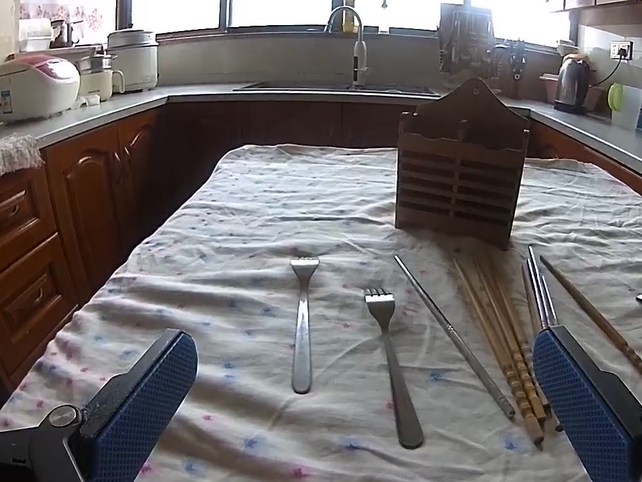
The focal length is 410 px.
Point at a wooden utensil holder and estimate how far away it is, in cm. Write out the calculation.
Position in the image: (460, 147)
Endpoints: (398, 146), (522, 169)
Apparent span = √((522 - 398)² + (169 - 146)²) = 126 px
Real span ≈ 14.5 cm
Distance = focal length · real span / apparent span = 410 · 14.5 / 126 = 47.2 cm
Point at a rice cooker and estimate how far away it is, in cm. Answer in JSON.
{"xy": [28, 84], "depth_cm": 92.4}
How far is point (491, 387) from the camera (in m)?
0.25
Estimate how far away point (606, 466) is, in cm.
6.0
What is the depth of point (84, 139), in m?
0.98
